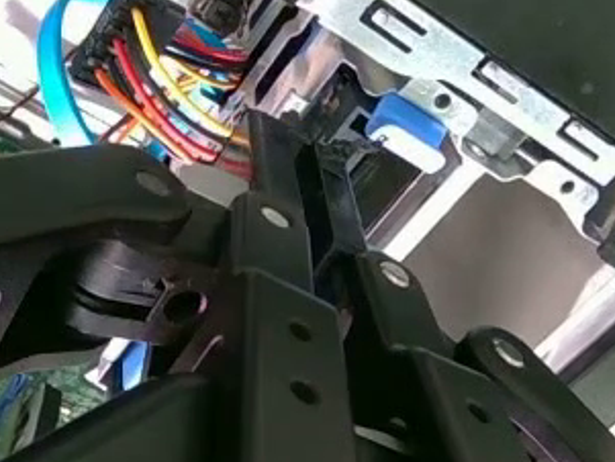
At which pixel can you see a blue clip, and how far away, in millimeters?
(407, 127), 169 millimeters

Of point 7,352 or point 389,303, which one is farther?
point 389,303

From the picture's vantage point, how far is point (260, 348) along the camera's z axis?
0.09 metres

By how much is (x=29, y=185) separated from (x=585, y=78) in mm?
103

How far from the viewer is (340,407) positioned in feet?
0.28

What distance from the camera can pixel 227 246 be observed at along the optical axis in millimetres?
112

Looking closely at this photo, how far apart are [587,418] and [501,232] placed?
15.3 cm

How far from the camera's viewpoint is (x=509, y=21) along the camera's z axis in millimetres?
145

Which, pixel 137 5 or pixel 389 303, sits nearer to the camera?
pixel 389 303

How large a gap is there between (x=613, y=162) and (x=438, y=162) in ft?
0.11

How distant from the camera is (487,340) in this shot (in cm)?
12.3

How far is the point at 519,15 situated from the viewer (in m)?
0.14

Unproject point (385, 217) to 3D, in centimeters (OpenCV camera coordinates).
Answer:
(1.7, -0.3, 19.0)

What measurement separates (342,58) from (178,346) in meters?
0.09

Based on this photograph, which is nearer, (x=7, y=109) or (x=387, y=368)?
(x=387, y=368)

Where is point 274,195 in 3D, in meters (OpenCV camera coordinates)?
(-0.005, -0.006, 0.130)

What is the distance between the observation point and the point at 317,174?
0.15 meters

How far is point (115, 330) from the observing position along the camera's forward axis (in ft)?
0.36
